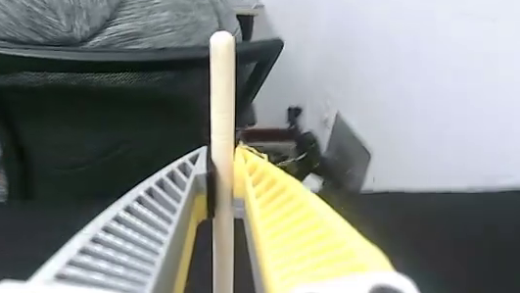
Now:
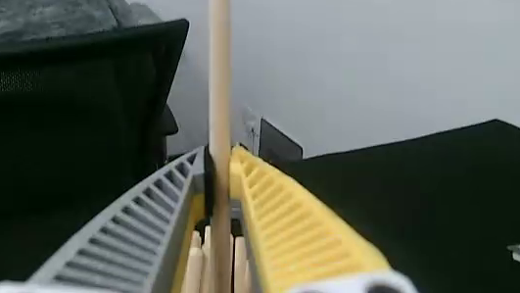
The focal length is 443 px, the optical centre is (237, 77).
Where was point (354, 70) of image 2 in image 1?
[441, 93]
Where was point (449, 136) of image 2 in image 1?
out of view
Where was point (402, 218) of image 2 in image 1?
[451, 280]
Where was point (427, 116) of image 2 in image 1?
[507, 160]
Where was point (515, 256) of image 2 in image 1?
out of view
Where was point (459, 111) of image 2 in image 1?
out of view
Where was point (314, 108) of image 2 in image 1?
[391, 118]
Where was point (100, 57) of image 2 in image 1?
[200, 65]
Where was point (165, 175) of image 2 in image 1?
on the gripper
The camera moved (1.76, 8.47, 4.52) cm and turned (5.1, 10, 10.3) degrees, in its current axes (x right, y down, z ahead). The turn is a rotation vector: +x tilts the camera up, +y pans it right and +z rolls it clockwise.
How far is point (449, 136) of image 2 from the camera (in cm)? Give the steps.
Same point in image 1: out of view, so can't triangulate
Depth by eye ≈ 63.3 cm
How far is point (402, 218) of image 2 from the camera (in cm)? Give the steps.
Same point in image 1: (451, 280)
Lens distortion: small
With the camera's turn undone = (451, 280) rotated by (-5.1, -10, -10.3) degrees = (403, 278)
Parallax in y = 278 - 218 = 60 px
Pixels from centre = 278 - 77 = 201 px
Depth = (focal length * move down - pixels from centre * move ahead) / parallax = (443 * 8.47 - 201 * 4.52) / 60 = (3752.21 - 908.52) / 60 = 2843.69 / 60 = 47.4 cm
